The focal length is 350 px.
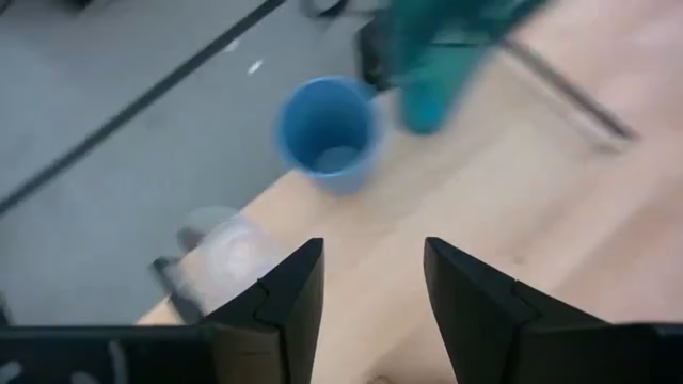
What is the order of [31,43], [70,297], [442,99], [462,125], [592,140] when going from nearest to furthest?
[442,99], [462,125], [592,140], [70,297], [31,43]

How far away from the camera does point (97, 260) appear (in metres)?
1.327

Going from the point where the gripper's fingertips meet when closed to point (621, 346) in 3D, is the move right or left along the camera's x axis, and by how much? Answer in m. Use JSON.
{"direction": "right", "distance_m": 0.022}

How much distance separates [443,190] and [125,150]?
152.2 cm

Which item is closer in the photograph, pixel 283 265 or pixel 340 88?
pixel 283 265

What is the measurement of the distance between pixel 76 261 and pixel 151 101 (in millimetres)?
721

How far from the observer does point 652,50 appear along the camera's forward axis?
20.26 inches

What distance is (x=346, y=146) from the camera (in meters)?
0.362

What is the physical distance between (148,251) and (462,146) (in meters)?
1.329

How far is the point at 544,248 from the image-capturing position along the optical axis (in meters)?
0.456

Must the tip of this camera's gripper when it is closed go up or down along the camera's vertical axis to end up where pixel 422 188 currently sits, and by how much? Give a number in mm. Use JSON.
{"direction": "up", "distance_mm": 26}

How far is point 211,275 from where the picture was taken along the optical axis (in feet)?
1.107

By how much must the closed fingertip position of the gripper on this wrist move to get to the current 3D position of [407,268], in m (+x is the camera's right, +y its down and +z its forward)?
(0.049, 0.050, 0.214)

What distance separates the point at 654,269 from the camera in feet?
1.435

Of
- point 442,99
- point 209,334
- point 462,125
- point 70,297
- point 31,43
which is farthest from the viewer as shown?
point 31,43

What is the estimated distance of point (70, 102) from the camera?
1.571m

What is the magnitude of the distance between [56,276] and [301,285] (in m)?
1.701

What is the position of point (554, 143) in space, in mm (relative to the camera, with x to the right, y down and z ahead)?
(210, -51, 341)

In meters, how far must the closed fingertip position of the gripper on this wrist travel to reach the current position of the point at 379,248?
0.225

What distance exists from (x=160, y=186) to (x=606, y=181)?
1.438m

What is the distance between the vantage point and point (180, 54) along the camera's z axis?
5.185 feet

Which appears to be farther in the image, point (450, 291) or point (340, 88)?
point (340, 88)

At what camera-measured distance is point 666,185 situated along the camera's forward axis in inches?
18.22

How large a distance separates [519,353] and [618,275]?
505mm

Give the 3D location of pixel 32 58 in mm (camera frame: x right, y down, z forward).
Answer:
(-1514, -665, 1663)

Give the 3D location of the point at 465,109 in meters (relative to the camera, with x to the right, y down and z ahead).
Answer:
(0.128, -0.090, 0.361)

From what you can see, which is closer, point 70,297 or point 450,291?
point 450,291
